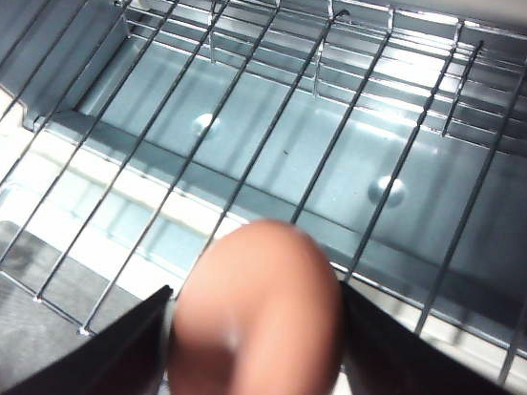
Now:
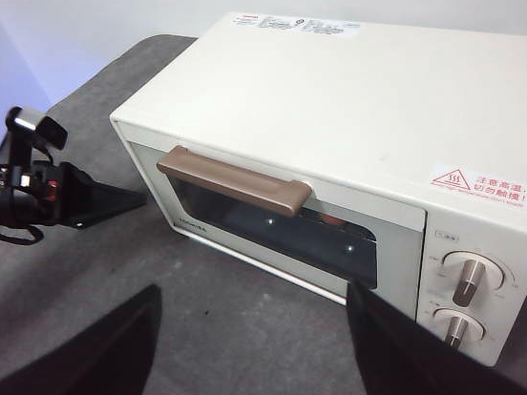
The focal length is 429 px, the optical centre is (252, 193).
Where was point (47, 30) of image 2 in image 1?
out of view
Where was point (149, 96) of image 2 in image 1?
out of view
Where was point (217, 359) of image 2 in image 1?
out of view
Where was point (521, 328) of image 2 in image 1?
out of view
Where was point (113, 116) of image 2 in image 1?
out of view
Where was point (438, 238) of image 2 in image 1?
out of view
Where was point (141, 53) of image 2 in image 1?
out of view
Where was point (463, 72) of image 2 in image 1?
out of view
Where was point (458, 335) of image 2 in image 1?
out of view
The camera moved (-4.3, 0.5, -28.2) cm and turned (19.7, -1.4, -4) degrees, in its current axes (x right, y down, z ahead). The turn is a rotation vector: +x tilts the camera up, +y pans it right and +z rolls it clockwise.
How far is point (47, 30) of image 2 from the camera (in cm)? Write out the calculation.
In image 1: out of view, so can't triangulate
Estimated depth: about 108.2 cm
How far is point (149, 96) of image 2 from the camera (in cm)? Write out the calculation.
In image 1: out of view, so can't triangulate
Estimated depth: about 41.5 cm
